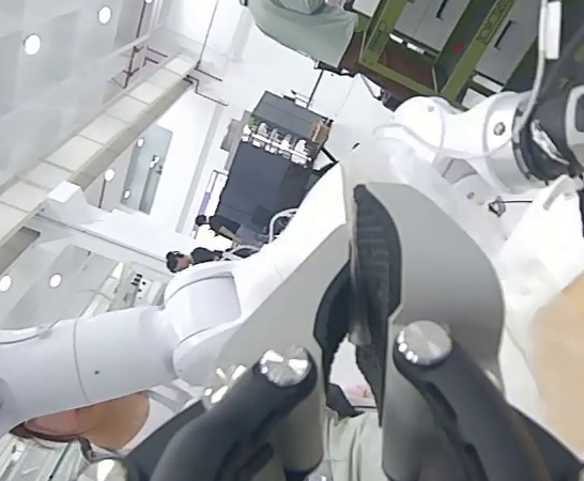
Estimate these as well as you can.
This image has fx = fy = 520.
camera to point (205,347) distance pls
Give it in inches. 20.5 inches
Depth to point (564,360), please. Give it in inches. 10.2 inches
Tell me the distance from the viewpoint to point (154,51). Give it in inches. 266.1 inches
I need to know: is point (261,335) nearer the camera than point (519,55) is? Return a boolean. True
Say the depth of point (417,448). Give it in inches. 3.3 inches
